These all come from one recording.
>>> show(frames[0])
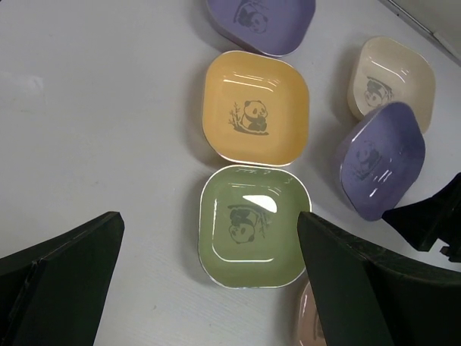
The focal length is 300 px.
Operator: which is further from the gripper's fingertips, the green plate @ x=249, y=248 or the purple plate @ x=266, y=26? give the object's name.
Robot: purple plate
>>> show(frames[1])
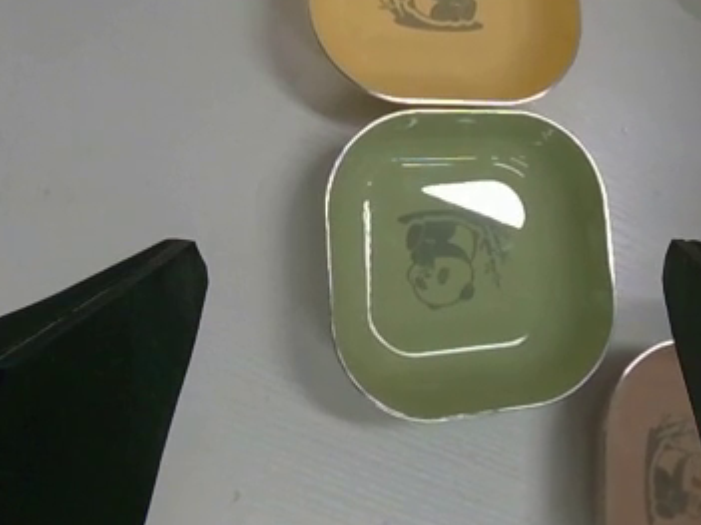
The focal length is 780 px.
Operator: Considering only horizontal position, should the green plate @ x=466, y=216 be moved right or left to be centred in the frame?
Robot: left
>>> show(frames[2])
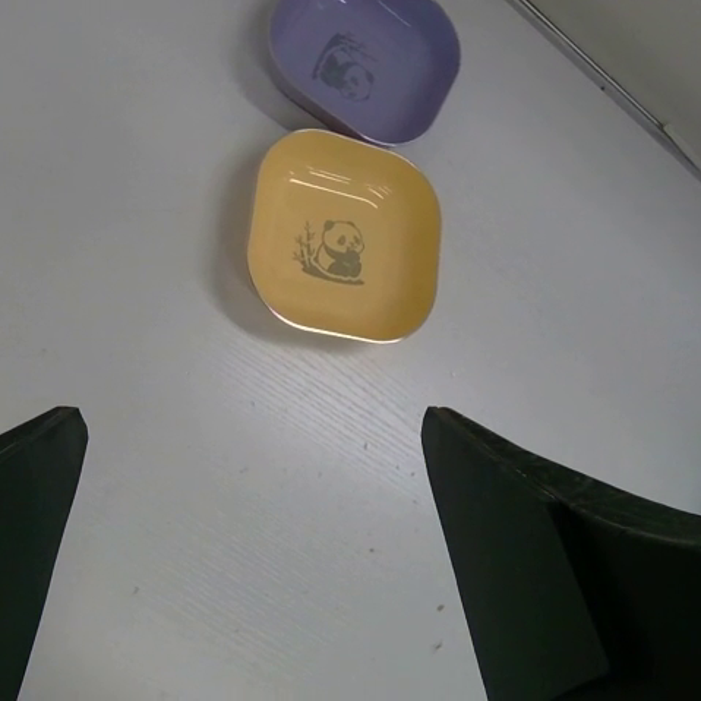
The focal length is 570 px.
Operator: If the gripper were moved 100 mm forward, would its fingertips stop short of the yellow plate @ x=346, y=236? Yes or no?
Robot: yes
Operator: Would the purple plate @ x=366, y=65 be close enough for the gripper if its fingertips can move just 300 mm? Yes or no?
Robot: no
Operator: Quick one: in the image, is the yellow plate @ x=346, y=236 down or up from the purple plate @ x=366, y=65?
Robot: down
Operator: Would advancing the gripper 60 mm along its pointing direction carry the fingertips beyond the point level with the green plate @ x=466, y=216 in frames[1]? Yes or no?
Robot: no
